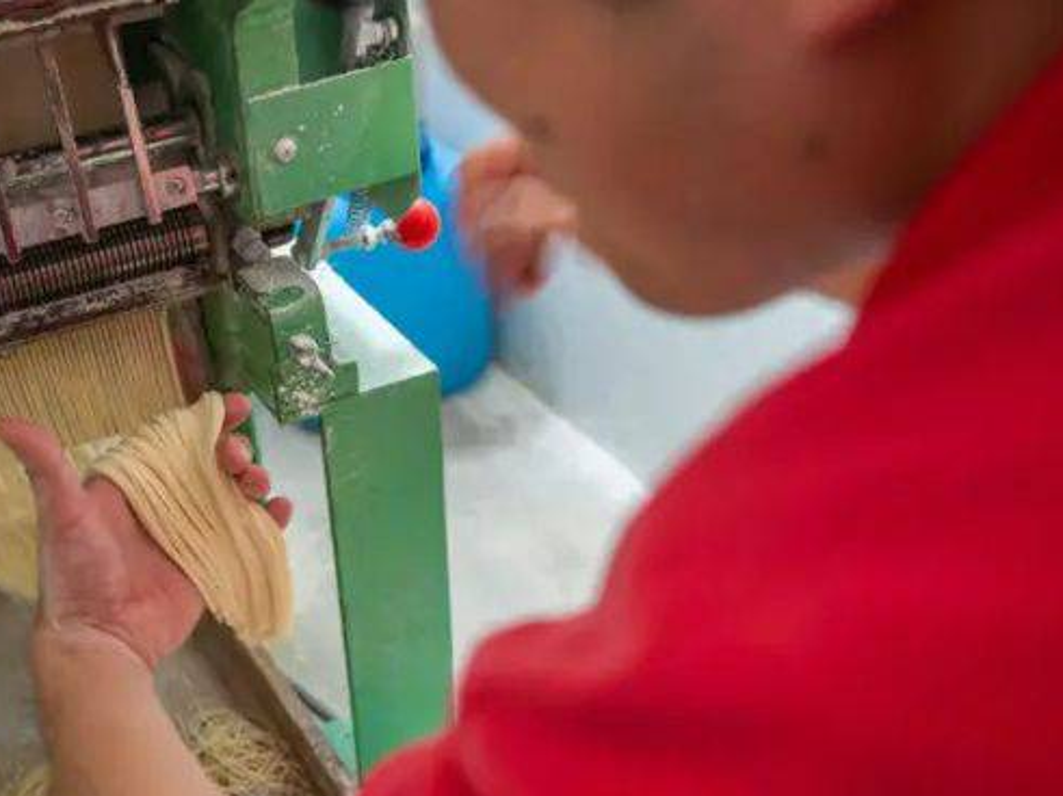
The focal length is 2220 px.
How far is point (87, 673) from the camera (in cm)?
173.1
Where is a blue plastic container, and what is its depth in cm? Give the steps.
Pixel: (429, 284)
Opposite edges: (423, 135), (460, 390)
Size in the image = √((460 − 423)² + (390 − 135)²) = 258 px
Actual size ≈ 38.6 cm
Distance = focal length × actual size ÷ size in the image = 2220 × 38.6 ÷ 258 = 332.1 cm
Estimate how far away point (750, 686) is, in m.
1.149
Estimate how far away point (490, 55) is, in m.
1.294
